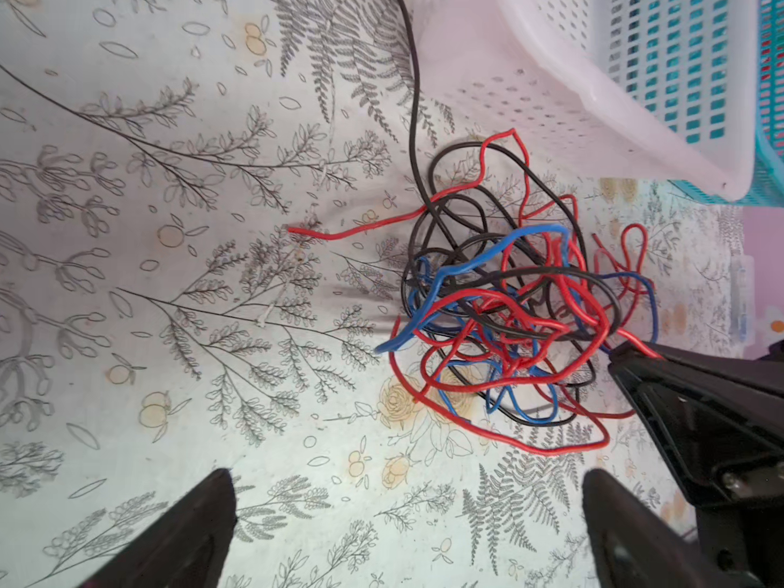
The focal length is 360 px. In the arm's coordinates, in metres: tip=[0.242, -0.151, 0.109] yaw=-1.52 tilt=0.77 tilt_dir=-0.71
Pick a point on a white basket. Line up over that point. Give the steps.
White basket: at (556, 32)
Where the gripper would land: (293, 404)
Offset right in the picture: about 0.058 m
Offset up in the picture: about 0.136 m
Picture right, in the arm's axes = (cos(yaw), sin(yaw)) = (cos(-1.52), sin(-1.52)) = (0.051, -0.999)
Picture up, in the arm's axes = (-sin(yaw), cos(yaw)) = (0.999, 0.051)
Move = offset right * picture right + offset up * picture up = 0.058 * (0.051, -0.999) + 0.136 * (0.999, 0.051) = (0.139, -0.051) m
Goal = tip + move = (0.242, -0.151) + (0.139, -0.051) = (0.381, -0.202) m
Distance to move = sqrt(0.139^2 + (-0.051)^2) = 0.148 m
Already lined up (within 0.02 m)? 0.148 >= 0.02, so no
